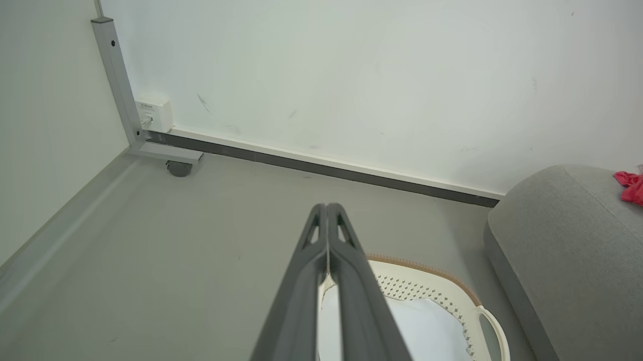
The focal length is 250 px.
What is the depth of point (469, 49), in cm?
59.1
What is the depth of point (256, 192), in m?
0.735
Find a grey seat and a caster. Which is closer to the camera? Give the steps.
Grey seat: at (563, 232), depth ≈ 46.5 cm
Caster: at (179, 168), depth ≈ 70.2 cm
Compare the depths: 46.5 < 70.2
Closer: grey seat
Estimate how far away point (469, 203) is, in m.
0.907
